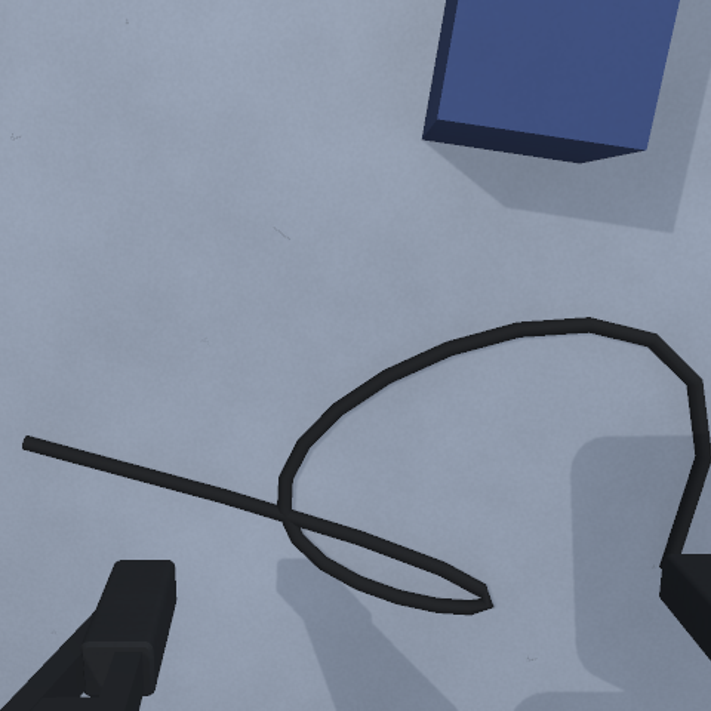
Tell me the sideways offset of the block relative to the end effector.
0.018 m right

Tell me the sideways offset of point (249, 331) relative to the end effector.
0.028 m left

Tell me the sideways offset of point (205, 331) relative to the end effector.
0.037 m left

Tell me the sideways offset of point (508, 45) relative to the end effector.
0.012 m right

